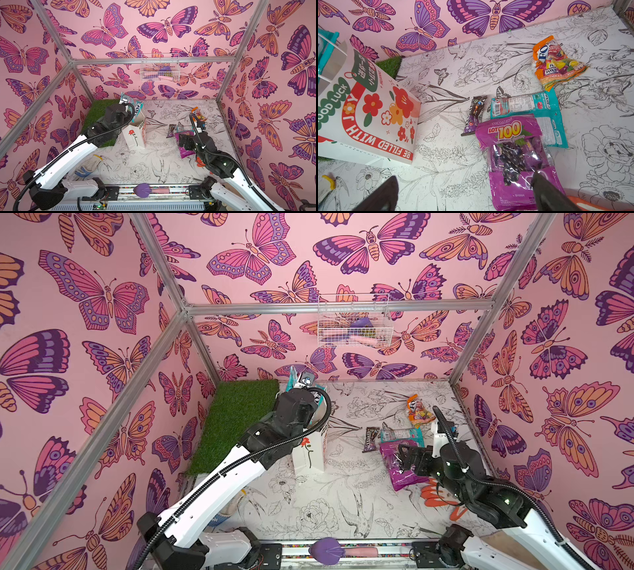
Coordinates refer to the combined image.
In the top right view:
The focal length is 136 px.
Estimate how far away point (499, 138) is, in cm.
27.0
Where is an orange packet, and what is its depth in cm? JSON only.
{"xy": [555, 65], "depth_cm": 34.7}
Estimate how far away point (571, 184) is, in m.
0.271
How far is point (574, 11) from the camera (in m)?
0.500
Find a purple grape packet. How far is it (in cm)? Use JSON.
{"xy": [511, 155], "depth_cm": 25.5}
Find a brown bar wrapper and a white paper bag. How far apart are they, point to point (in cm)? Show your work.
Brown bar wrapper: at (475, 113), depth: about 38.7 cm
White paper bag: at (358, 113), depth: about 26.6 cm
Gap across the image: about 23.7 cm
Depth gap = 38.7 - 26.6 = 12.1 cm
Total distance = sqrt(gap across the image^2 + depth gap^2) = sqrt(23.7^2 + 12.1^2) = 26.6 cm
